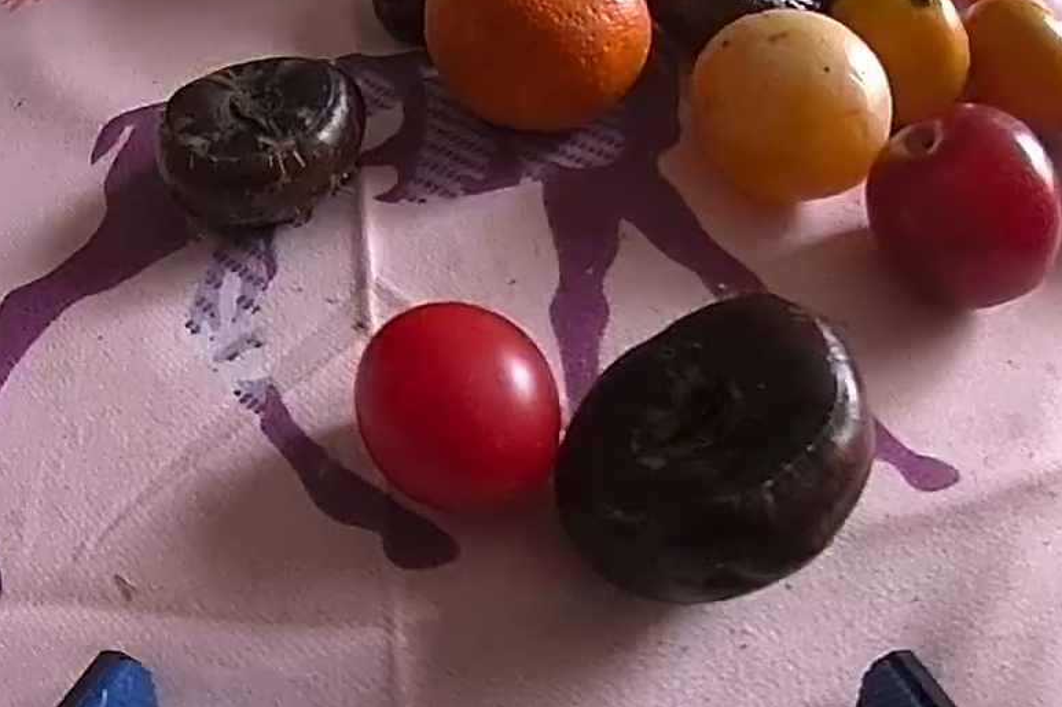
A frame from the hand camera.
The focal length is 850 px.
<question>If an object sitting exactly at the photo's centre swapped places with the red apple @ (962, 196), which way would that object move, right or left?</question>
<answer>right</answer>
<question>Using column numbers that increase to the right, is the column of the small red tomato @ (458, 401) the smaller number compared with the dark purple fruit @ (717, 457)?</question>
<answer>yes</answer>
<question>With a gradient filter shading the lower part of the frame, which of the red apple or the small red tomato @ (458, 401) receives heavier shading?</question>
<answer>the small red tomato</answer>
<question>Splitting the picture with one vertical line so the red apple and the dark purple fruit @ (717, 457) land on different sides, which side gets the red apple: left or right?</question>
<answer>right</answer>
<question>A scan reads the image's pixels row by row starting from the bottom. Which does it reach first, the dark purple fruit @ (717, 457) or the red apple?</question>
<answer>the dark purple fruit</answer>
